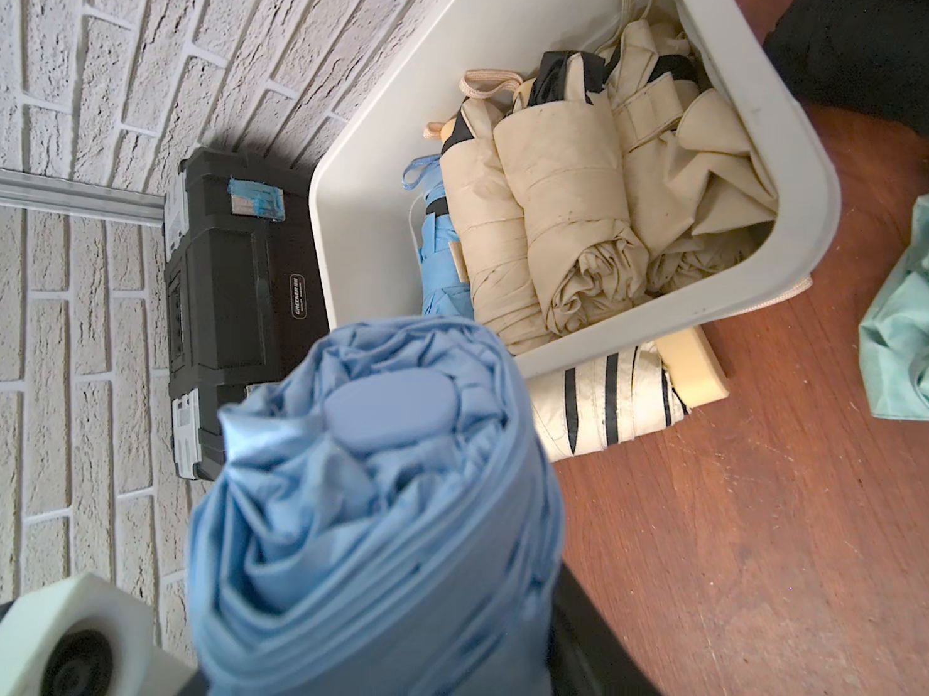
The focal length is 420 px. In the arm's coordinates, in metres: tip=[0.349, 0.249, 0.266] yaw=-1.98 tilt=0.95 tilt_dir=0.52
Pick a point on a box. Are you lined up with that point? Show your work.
Box: at (804, 159)
Going straight down, the gripper lands at: (422, 553)
Error right in the picture ~ 0.055 m
Error up in the picture ~ 0.098 m
Picture right, in the arm's axes = (cos(yaw), sin(yaw)) = (cos(-1.98), sin(-1.98)) = (-0.398, -0.917)
Picture up, in the arm's axes = (-sin(yaw), cos(yaw)) = (0.917, -0.398)
Move = error right * picture right + error up * picture up = 0.055 * (-0.398, -0.917) + 0.098 * (0.917, -0.398) = (0.068, -0.089) m
New position = tip + move = (0.349, 0.249) + (0.068, -0.089) = (0.417, 0.160) m
Length of the move = sqrt(0.068**2 + (-0.089)**2) = 0.112 m
Lined up (within 0.02 m)? 0.112 >= 0.02, so no
